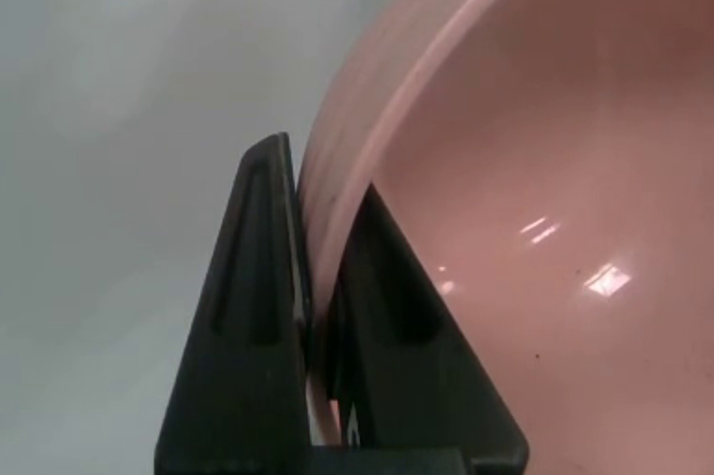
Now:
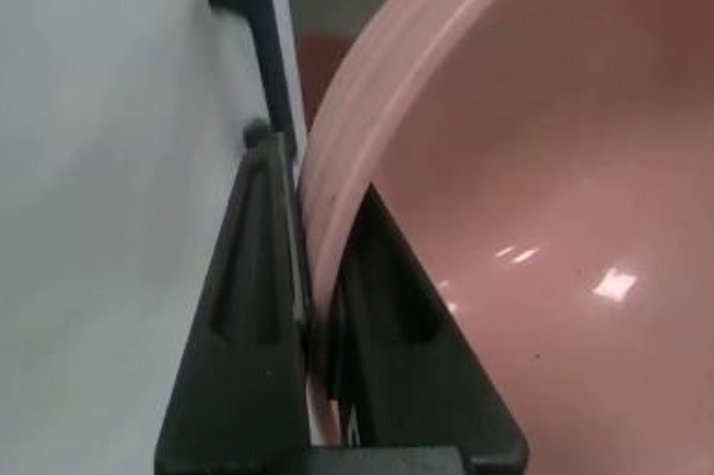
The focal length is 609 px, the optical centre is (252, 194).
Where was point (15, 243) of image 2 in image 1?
[181, 94]
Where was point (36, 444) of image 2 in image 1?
[138, 320]
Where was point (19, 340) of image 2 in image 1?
[155, 204]
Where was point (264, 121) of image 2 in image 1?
hidden
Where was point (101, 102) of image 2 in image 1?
out of view
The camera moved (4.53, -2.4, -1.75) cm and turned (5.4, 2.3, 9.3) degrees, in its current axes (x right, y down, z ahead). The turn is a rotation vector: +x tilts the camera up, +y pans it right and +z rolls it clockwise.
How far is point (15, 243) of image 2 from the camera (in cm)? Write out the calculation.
Same point in image 1: (181, 94)
Lens distortion: small
With the camera's turn undone = (181, 94) rotated by (-5.4, -2.3, -9.3) degrees = (146, 166)
Shift in x = 146 − 15 = 131 px
Pixels from centre = 146 − 252 = -106 px
Depth = (focal length × move right − pixels from centre × move ahead) / shift = (609 × 4.53 − (-106) × (-1.75)) / 131 = (2758.77 − 185.5) / 131 = 2573.27 / 131 = 19.6 cm
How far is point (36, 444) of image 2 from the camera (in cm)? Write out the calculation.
Same point in image 1: (138, 320)
Lens distortion: small
With the camera's turn undone = (138, 320) rotated by (-5.4, -2.3, -9.3) degrees = (137, 402)
Shift in x = 137 − 36 = 101 px
Pixels from centre = 137 − 252 = -115 px
Depth = (focal length × move right − pixels from centre × move ahead) / shift = (609 × 4.53 − (-115) × (-1.75)) / 101 = (2758.77 − 201.25) / 101 = 2557.52 / 101 = 25.3 cm
